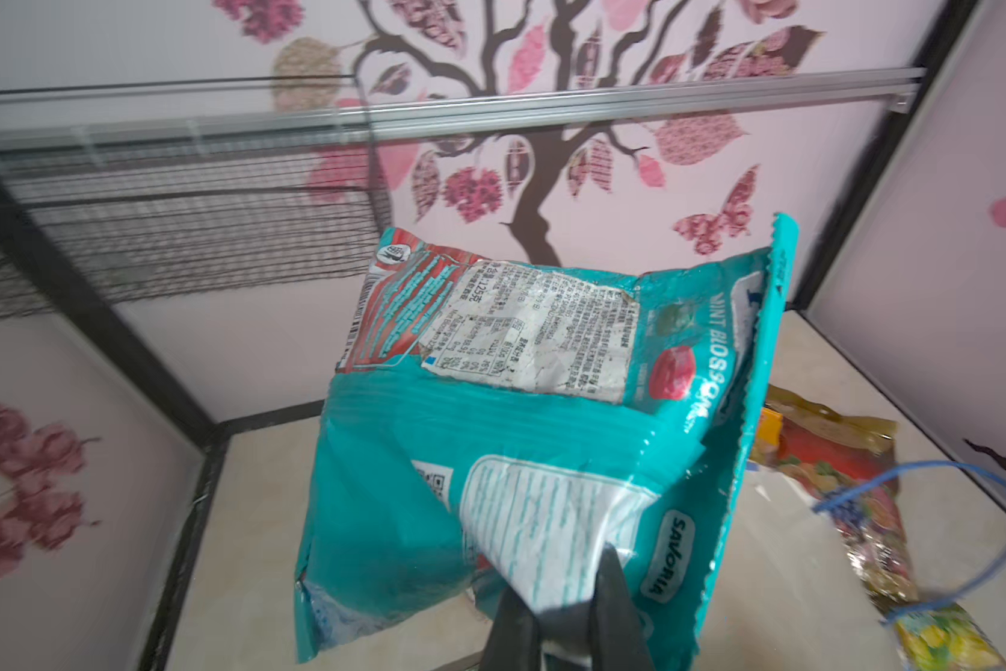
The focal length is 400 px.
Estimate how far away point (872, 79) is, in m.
0.621
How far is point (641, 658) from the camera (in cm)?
6.2
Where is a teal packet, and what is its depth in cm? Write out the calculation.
Pixel: (529, 387)
Edges: (326, 402), (742, 471)
Apparent span = √((742 − 326)² + (471 − 402)²) = 422 px
True span ≈ 10.9 cm
Distance from the camera = focal length × true span / apparent span = 400 × 10.9 / 422 = 10.3 cm
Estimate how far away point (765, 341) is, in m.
0.095
